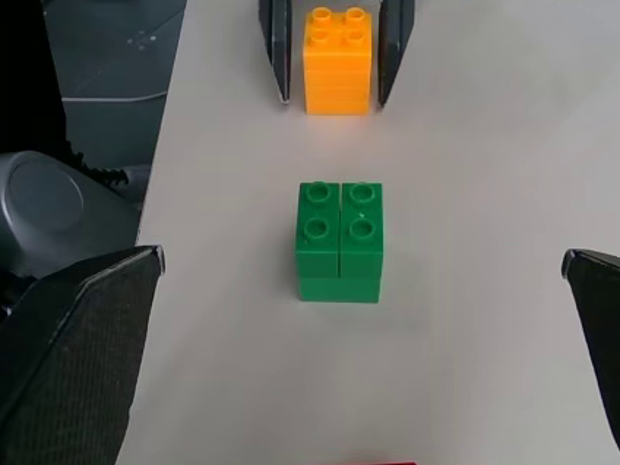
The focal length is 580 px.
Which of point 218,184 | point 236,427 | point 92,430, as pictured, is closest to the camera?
point 92,430

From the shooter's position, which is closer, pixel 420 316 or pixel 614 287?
pixel 614 287

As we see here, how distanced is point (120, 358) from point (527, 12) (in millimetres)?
316

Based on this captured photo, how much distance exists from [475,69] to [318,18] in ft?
0.30

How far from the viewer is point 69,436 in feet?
0.22

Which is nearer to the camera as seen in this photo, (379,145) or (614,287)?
(614,287)

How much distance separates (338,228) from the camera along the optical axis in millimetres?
201

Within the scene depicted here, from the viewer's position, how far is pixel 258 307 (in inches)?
8.91

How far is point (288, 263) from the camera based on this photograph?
0.778ft

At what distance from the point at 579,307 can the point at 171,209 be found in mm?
194

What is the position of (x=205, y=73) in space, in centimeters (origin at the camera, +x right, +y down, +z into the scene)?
(-5.6, -8.5, 30.9)

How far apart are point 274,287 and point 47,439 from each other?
170 millimetres

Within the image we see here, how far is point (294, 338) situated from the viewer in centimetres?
21.8

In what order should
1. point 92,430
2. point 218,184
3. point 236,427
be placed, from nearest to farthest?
1. point 92,430
2. point 236,427
3. point 218,184

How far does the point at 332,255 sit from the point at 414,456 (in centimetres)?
7.3

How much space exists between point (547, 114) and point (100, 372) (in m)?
0.26

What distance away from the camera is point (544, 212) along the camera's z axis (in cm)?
24.5

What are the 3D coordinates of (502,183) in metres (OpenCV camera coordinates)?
(0.086, -0.022, 0.255)

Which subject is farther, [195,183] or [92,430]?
[195,183]

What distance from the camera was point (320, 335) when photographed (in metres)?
0.22

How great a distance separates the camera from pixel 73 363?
6.8cm

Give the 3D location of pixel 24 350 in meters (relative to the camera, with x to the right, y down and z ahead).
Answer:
(-0.031, 0.013, 0.063)

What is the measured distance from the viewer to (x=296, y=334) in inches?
8.64
